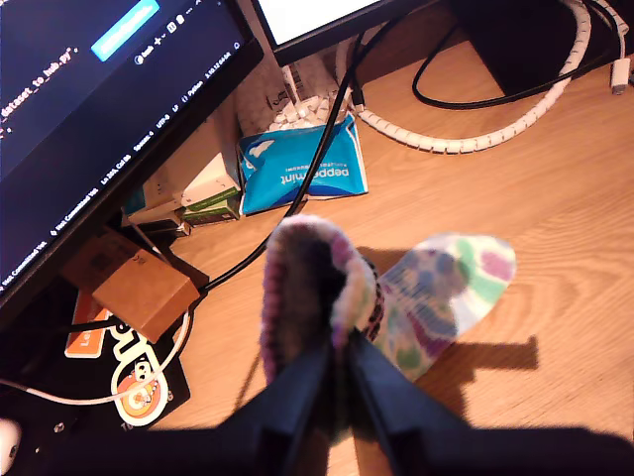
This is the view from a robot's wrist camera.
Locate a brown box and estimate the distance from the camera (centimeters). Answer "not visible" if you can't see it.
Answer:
(144, 288), 35.5 cm
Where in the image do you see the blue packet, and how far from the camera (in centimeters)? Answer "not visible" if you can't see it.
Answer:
(297, 165), 39.2 cm
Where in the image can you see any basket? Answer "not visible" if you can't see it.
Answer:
not visible
